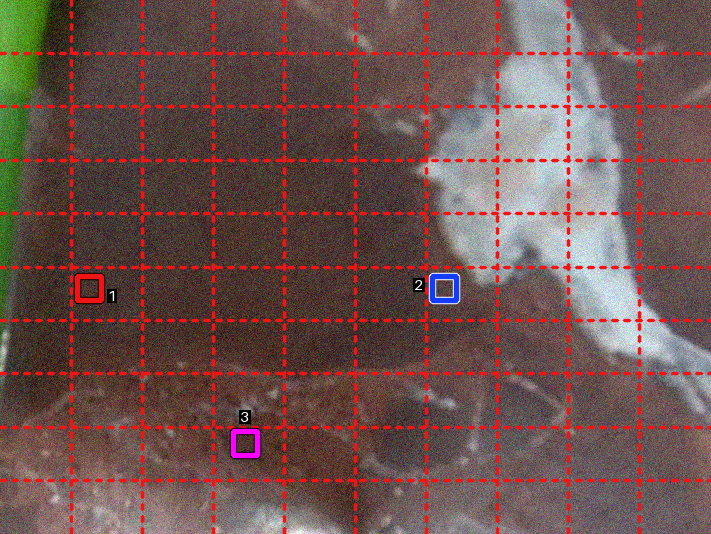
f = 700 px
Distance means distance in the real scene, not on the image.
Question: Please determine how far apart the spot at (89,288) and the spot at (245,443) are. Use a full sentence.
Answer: The direct distance between the spot at (89,288) and the spot at (245,443) works out to 3.1 cm.

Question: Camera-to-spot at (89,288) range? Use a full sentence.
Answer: The camera sees the spot at (89,288) at a depth of 9.1 cm.

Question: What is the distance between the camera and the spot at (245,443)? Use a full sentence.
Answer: Measured from the camera, the spot at (245,443) is 10.0 cm away.

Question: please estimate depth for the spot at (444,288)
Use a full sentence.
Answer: The range from the camera to the spot at (444,288) is 10.0 cm.

